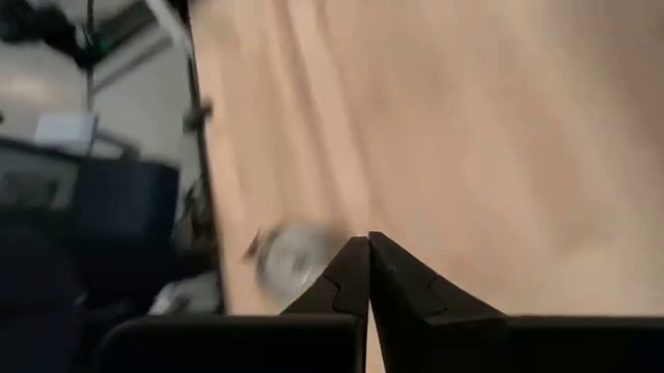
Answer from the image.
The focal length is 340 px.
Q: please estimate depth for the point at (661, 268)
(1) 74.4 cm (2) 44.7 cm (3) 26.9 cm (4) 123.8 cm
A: 3
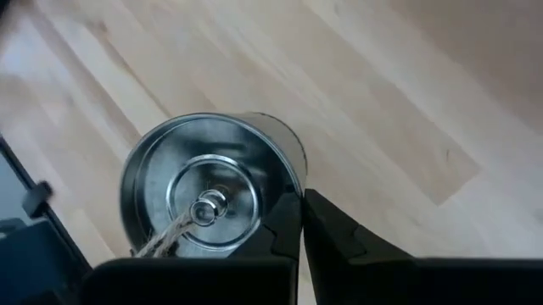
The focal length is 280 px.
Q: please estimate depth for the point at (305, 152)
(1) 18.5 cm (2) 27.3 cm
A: 2
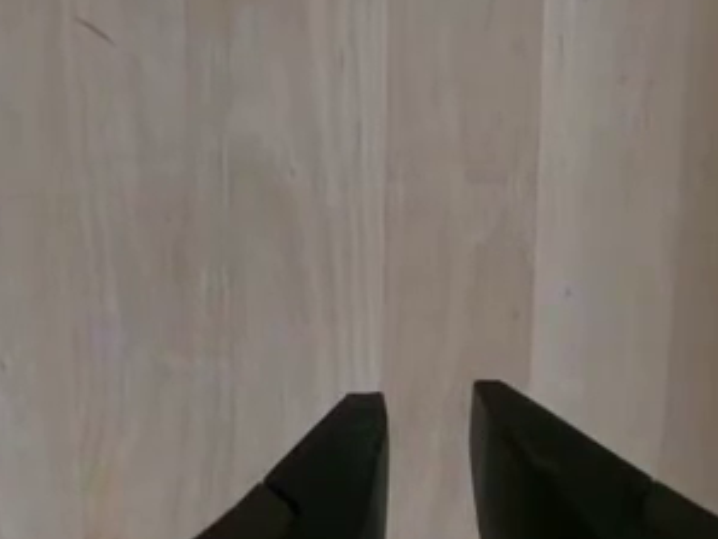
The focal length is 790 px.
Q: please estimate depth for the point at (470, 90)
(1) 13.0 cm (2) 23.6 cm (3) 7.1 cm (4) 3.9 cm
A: 2
